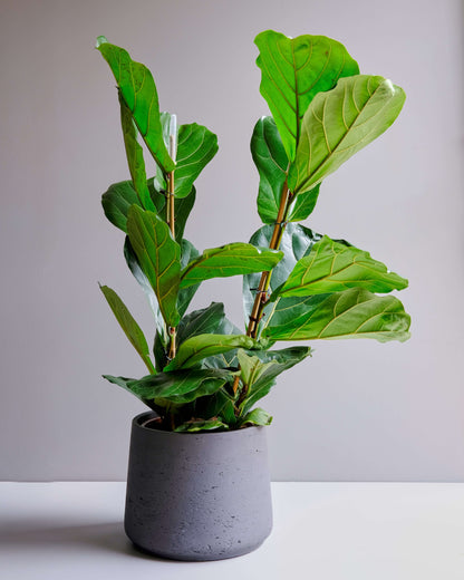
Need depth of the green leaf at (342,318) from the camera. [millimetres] 1572mm
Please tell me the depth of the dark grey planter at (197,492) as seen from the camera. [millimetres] 1553mm
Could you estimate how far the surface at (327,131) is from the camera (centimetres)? 148.2cm
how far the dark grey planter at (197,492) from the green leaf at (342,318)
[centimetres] 36.9cm
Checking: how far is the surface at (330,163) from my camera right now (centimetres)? 152.2cm
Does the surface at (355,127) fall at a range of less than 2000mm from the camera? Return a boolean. true
